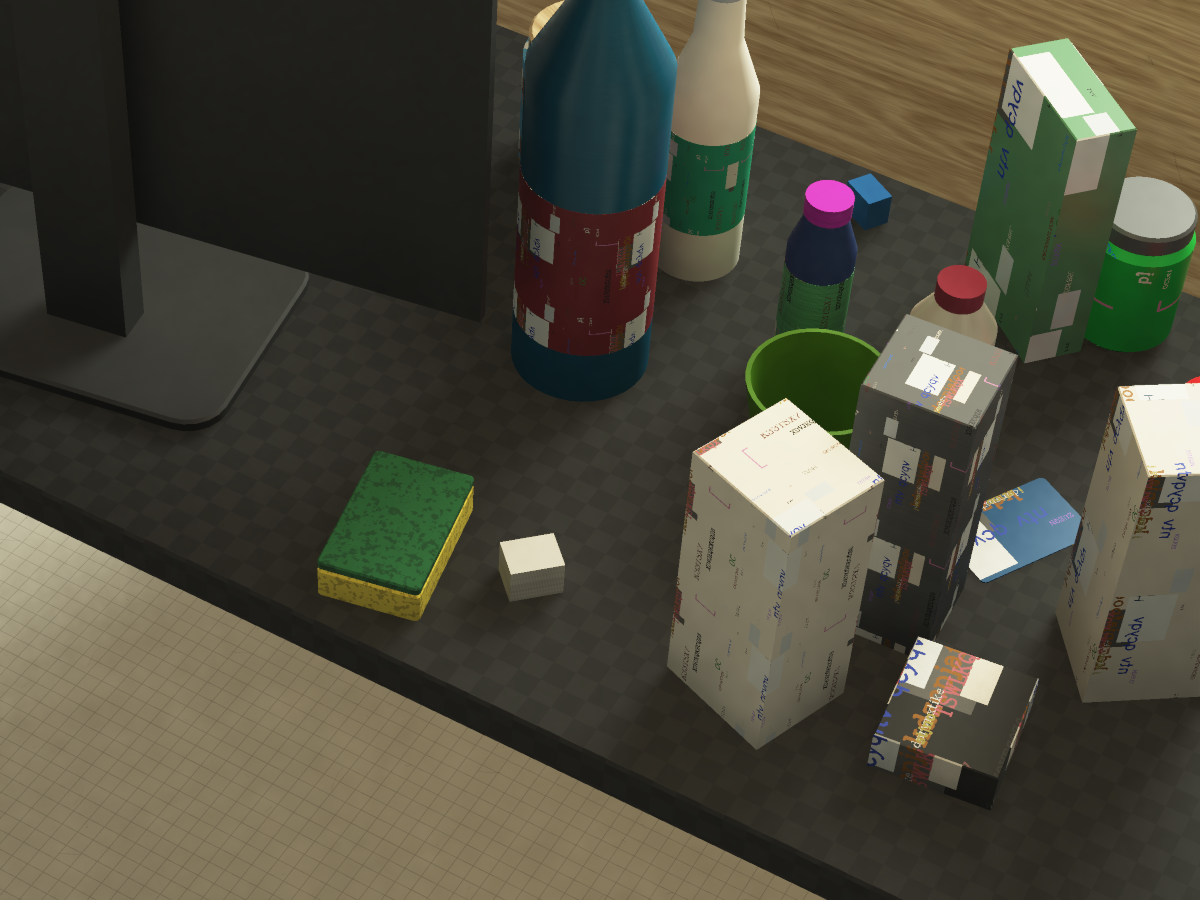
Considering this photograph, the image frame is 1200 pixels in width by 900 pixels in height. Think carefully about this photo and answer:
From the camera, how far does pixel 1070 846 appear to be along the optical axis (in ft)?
4.910

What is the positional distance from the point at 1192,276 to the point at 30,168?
3.244ft

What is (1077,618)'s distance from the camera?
1.570m

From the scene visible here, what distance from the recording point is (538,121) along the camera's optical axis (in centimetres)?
157.5

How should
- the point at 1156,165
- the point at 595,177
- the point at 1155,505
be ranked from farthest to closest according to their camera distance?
1. the point at 1156,165
2. the point at 595,177
3. the point at 1155,505

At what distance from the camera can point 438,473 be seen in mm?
1623

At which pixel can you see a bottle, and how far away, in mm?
[819,262], 1673 mm

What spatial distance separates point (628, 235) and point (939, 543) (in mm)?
271

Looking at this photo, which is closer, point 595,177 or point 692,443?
point 595,177

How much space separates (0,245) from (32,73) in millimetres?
210

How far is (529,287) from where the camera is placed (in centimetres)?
166.8

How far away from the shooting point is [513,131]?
1.895m

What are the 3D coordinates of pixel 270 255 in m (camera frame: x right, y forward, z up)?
(-0.200, 1.660, 0.118)

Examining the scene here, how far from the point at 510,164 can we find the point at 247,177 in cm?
29.2

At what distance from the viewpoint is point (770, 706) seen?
150.7cm

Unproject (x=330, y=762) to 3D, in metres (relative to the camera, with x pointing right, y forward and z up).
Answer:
(-0.249, 2.531, -0.289)

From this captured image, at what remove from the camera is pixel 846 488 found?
1.428 metres

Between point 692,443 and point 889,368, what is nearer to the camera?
point 889,368
